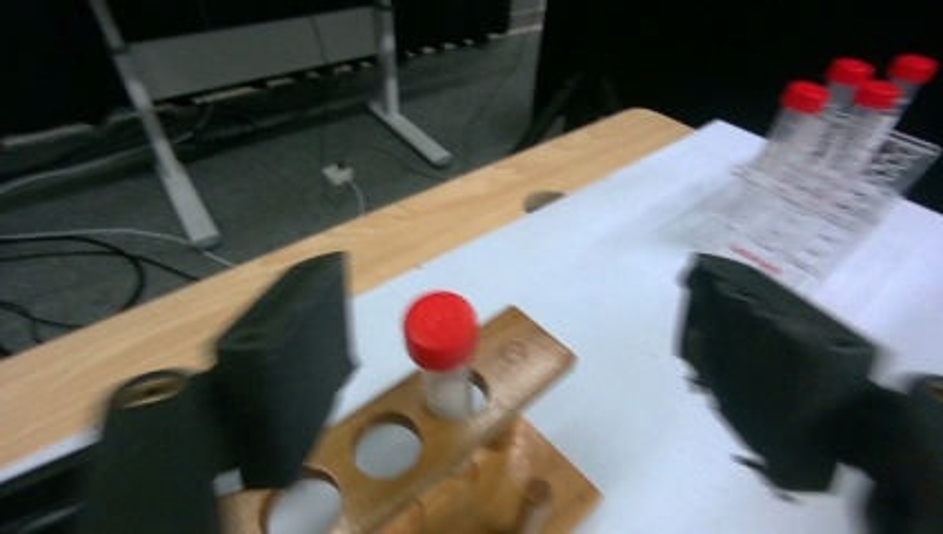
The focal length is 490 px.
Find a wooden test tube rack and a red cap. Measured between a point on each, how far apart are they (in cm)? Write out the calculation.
Wooden test tube rack: at (490, 483), depth ≈ 21.7 cm
Red cap: at (441, 325), depth ≈ 13.3 cm
Gap across the image ≈ 8.3 cm
Depth gap = 21.7 - 13.3 = 8.4 cm
Total distance = √(gap across the image² + depth gap²) = √(8.3² + 8.4²) = 11.8 cm
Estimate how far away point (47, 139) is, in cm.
158.2
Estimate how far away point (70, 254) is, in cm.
122.3
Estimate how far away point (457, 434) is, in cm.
15.9
